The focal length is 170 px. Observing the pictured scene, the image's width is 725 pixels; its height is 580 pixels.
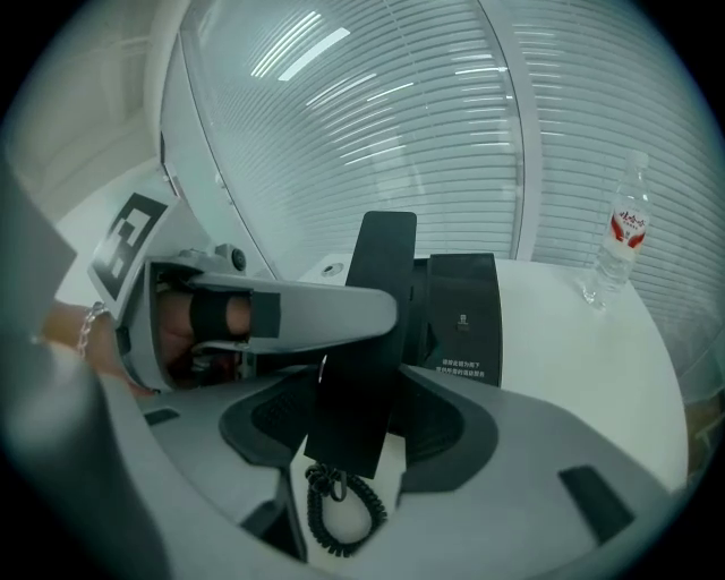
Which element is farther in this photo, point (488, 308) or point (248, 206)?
point (248, 206)

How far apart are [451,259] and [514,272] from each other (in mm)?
210

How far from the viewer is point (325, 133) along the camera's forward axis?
1.129 feet

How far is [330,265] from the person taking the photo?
50.0 cm

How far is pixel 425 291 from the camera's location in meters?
0.178

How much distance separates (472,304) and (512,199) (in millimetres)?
296

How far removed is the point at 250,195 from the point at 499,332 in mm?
914

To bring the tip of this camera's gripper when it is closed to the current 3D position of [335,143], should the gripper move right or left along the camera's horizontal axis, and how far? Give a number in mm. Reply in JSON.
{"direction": "left", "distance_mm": 62}

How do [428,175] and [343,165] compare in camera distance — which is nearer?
[428,175]

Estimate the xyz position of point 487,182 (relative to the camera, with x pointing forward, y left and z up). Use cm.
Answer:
(26.5, -24.8, 20.8)

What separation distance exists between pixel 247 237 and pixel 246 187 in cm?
32.0

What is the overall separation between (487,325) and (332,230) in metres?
0.520

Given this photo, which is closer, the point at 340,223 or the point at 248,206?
the point at 340,223

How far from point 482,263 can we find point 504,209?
247mm

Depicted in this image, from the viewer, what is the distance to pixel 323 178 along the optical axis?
43.6 centimetres

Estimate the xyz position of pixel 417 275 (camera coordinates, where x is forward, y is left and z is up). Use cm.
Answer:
(20.0, -6.5, 1.4)

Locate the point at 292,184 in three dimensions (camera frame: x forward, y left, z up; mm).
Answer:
(495, 234, 343)

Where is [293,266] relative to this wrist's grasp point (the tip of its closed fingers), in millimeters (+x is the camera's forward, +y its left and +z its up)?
(702, 335, 154)

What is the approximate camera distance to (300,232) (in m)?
0.630

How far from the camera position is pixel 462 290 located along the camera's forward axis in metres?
0.154

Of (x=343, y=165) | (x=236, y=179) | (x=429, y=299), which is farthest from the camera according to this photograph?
(x=236, y=179)

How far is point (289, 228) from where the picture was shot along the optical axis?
2.115ft

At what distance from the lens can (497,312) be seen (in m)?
0.130

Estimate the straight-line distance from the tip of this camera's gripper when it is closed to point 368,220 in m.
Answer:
0.102

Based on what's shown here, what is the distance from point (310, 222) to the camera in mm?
570

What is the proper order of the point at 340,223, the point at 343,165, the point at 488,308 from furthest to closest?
the point at 340,223 → the point at 343,165 → the point at 488,308
